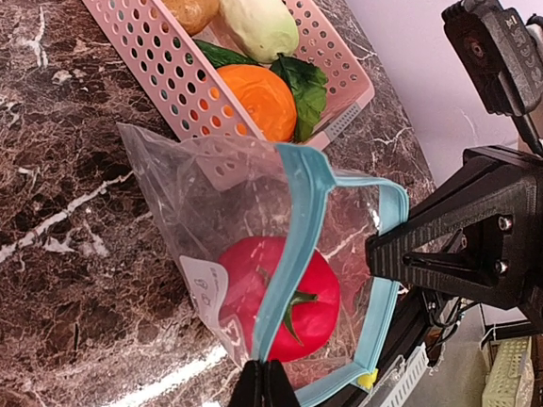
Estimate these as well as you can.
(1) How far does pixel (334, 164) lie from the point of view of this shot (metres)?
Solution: 0.383
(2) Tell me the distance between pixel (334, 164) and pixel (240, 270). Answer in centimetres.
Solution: 24.8
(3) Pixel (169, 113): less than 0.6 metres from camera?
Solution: yes
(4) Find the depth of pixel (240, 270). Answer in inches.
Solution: 6.6
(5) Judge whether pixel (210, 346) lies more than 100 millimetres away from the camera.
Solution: yes
